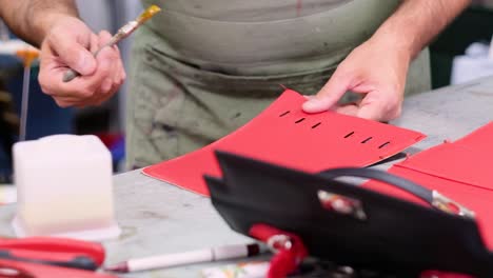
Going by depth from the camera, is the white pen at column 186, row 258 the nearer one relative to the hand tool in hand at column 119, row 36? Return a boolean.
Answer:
True
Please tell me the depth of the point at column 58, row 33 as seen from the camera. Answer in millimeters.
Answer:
About 1470 mm from the camera.
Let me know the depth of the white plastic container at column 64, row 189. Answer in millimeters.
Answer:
About 1177 mm from the camera.
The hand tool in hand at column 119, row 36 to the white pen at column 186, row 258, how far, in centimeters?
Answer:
Straight line: 36.7 cm.
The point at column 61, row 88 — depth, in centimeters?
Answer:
It's about 146.0 cm away.
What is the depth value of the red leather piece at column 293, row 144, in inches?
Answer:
Its depth is about 55.2 in.
